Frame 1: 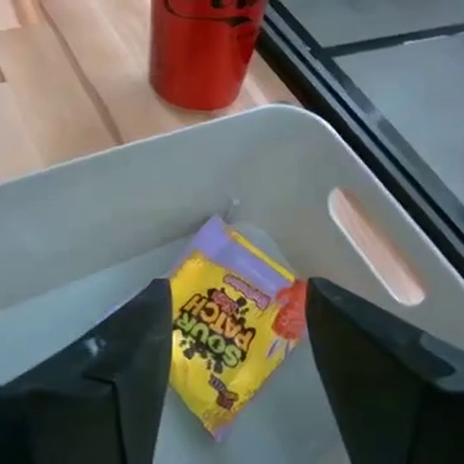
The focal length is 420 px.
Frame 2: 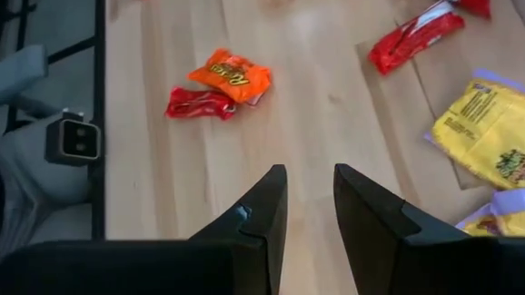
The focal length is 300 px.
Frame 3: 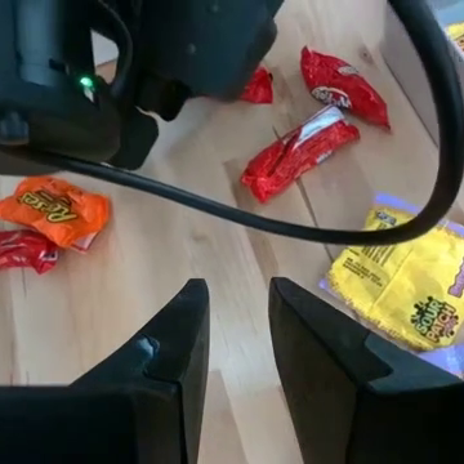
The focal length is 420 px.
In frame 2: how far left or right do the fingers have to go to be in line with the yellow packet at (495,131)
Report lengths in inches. It's 5.6 inches to the right.
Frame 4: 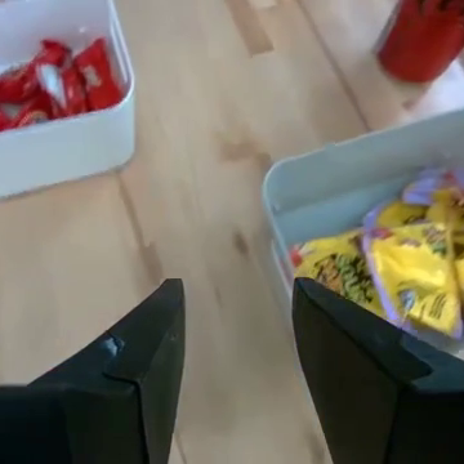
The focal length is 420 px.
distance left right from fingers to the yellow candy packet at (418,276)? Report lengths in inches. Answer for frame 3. 4.2 inches to the right, roughly.
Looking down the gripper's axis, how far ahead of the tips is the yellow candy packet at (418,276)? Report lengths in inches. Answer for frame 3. Approximately 4.6 inches.
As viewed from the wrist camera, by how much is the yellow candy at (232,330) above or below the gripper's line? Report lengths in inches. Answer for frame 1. Go 2.2 inches down.
